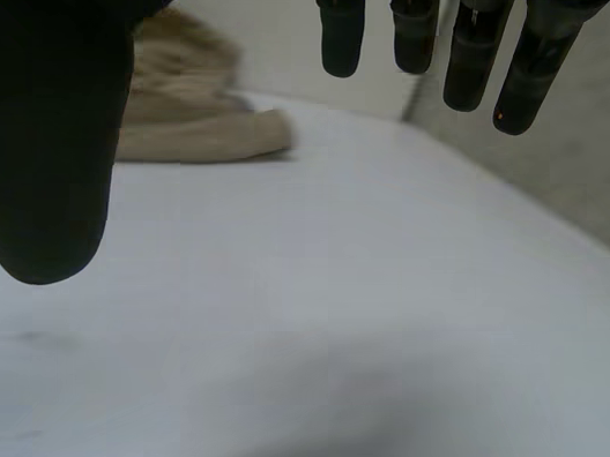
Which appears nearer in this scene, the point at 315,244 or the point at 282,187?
the point at 315,244

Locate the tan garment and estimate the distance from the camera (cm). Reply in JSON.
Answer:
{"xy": [190, 111], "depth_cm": 50.1}

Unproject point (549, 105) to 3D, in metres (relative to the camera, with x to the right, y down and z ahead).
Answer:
(0.373, -0.188, 0.678)

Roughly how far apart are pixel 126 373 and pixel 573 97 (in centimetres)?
69.0

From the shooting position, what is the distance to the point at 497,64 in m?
0.755

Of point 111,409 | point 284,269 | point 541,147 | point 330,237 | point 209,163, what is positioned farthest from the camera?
point 541,147

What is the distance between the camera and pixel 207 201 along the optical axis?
0.425m

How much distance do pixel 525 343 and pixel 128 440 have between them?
0.300m

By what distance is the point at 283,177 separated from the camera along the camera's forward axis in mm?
522

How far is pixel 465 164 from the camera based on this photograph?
78.9cm

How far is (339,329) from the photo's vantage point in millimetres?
311

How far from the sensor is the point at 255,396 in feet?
0.805

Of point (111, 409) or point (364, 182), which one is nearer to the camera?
point (111, 409)

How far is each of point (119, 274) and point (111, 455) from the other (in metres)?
0.132

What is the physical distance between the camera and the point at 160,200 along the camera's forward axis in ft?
1.335

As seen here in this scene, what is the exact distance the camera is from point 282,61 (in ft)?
2.527

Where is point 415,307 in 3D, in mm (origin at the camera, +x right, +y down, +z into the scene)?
(89, 63, 361)

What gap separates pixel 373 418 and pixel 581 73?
623 millimetres
